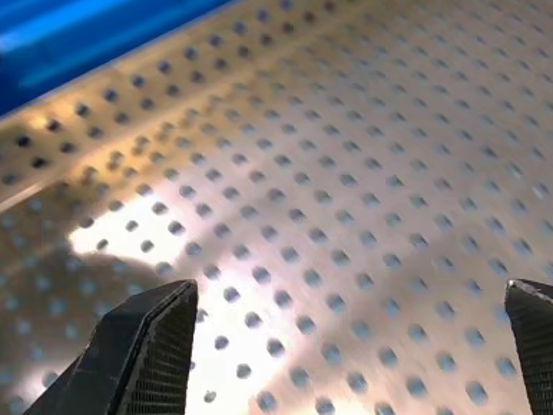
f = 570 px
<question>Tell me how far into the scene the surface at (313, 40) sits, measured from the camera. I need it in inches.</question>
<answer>12.7</answer>
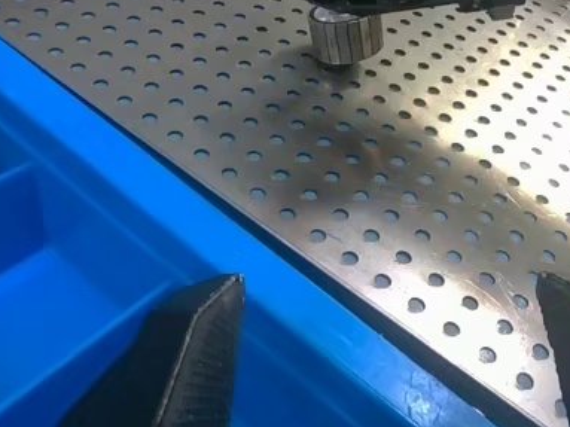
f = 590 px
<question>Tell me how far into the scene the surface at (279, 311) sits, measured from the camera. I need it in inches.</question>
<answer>5.1</answer>
